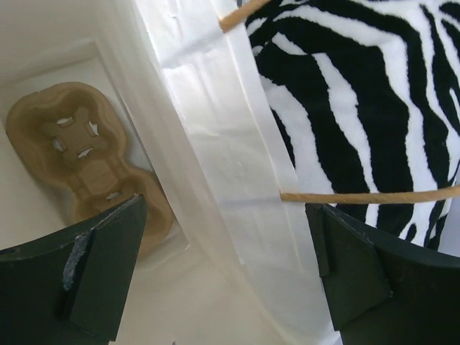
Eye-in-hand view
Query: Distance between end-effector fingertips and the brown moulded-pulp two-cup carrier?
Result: roughly 0.290 metres
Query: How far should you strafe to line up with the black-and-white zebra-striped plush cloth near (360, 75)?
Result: I'd say 0.138 metres to the right.
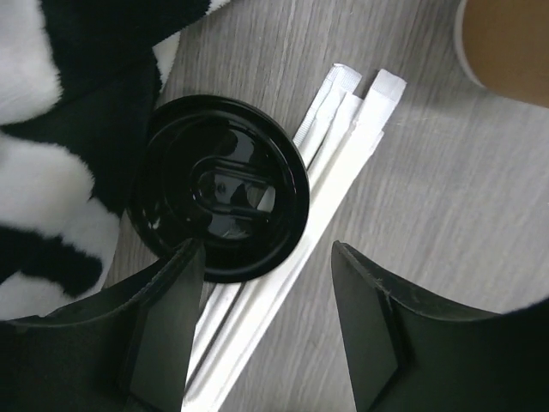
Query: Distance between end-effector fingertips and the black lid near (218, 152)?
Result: roughly 0.051 metres
